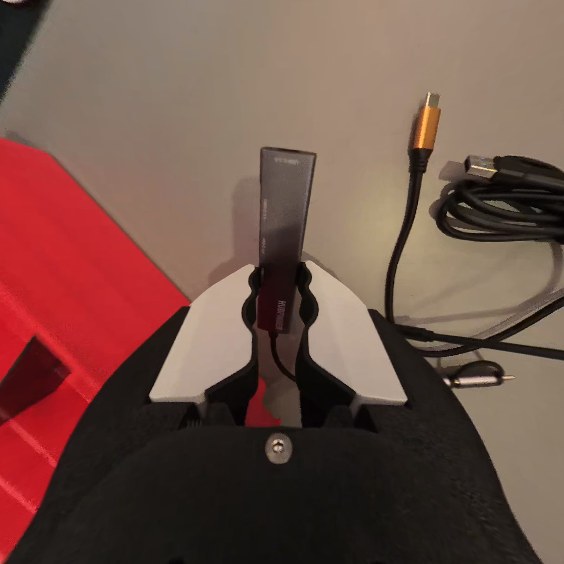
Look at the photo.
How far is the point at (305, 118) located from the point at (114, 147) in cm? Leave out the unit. 14.6
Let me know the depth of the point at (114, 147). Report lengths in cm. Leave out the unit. 18.1
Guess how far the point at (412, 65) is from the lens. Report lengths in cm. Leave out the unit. 13.2
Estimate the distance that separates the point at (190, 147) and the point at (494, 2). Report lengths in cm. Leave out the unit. 18.4
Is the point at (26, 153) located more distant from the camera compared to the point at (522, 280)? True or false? True.
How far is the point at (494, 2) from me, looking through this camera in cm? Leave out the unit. 11.9
